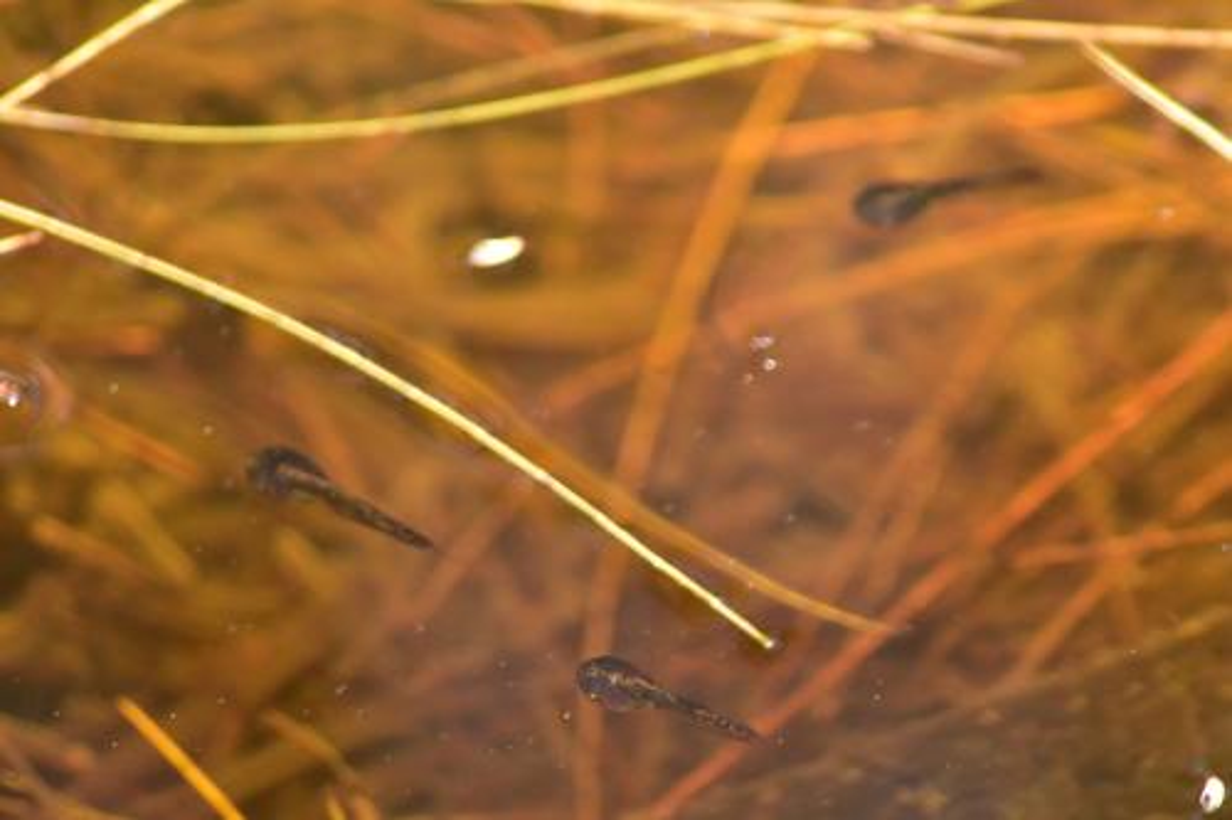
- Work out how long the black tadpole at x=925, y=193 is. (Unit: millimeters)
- around 23mm
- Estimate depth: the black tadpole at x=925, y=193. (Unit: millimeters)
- around 307mm
